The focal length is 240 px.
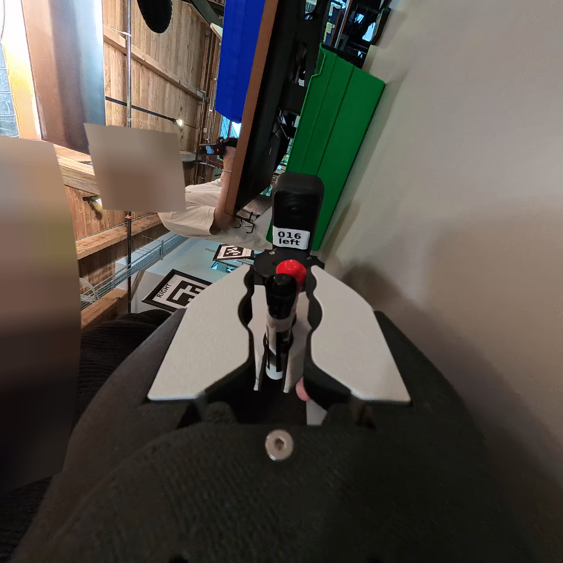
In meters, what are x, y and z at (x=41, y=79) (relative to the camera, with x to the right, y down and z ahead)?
(-1.888, -1.593, 1.858)

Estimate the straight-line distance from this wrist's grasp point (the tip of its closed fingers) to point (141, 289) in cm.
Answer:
504.0

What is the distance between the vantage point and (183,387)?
0.065 metres

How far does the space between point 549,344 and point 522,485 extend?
41mm

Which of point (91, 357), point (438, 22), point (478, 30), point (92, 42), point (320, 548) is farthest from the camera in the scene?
point (92, 42)

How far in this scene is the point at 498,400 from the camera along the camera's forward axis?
0.262 feet

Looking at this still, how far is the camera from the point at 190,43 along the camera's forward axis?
437.2cm

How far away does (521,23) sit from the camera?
12.0 centimetres

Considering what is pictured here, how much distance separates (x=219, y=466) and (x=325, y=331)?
0.051 meters

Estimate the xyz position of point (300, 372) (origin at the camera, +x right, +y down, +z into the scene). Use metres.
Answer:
(0.013, 0.062, 0.162)

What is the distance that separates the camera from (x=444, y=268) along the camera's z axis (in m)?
0.121

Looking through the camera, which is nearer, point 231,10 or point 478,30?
point 478,30

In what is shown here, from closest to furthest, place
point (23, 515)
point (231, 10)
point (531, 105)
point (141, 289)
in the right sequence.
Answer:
point (531, 105) < point (23, 515) < point (231, 10) < point (141, 289)

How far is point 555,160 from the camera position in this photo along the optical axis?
84 mm

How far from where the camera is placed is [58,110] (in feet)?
6.404

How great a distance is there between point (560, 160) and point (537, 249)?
33 millimetres

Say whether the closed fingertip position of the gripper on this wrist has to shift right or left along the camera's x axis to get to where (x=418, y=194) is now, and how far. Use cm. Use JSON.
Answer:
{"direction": "right", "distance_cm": 9.7}

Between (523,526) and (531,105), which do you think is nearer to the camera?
(523,526)

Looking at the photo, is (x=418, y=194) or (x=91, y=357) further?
(x=91, y=357)

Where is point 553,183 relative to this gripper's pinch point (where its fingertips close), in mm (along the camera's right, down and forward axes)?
(96, -28, -63)

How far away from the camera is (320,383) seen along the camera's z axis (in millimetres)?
72

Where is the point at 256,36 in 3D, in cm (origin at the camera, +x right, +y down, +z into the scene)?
(-6.7, -65.0, 62.7)

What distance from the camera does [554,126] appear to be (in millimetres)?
88

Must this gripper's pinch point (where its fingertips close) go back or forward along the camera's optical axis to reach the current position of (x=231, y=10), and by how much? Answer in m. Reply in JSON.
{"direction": "forward", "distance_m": 0.455}

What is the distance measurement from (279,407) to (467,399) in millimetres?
223

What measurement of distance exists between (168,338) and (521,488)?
0.115 m

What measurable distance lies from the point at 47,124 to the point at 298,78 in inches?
87.67
